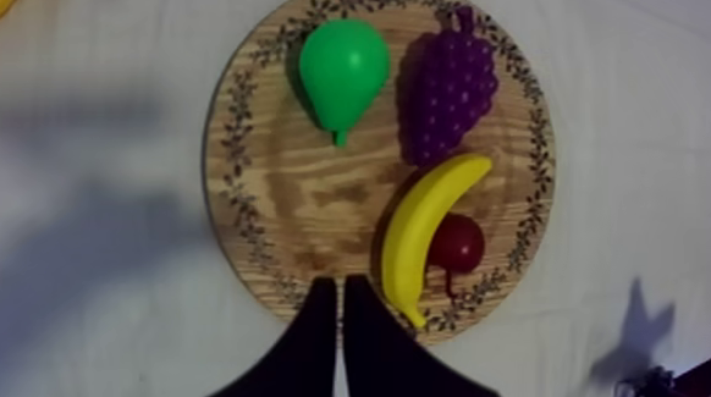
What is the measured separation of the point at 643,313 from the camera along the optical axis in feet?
1.680

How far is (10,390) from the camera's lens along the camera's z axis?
11.99 inches

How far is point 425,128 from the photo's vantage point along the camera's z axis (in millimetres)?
383

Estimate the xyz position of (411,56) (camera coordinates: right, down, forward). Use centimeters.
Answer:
(5.0, -12.6, 40.7)

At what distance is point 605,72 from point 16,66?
604 millimetres

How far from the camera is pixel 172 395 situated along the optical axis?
0.351 metres

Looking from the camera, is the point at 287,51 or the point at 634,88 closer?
the point at 287,51

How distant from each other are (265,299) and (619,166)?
0.421 metres

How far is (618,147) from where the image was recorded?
0.493 metres

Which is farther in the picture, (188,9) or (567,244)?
(567,244)

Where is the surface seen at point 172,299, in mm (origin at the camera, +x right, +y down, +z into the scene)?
(-146, 81, 353)

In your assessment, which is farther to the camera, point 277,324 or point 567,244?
point 567,244

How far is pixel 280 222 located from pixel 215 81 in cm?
12.6

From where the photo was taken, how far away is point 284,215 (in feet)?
1.233

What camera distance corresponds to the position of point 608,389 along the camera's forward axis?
499 millimetres

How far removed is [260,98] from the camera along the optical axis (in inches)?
14.32

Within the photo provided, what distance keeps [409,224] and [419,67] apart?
131mm

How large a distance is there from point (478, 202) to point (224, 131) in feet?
0.773

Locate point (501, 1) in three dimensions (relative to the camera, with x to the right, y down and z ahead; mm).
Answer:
(152, -202, 441)

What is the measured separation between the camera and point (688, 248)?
54.2 cm

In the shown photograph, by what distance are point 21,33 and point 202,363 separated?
321 millimetres
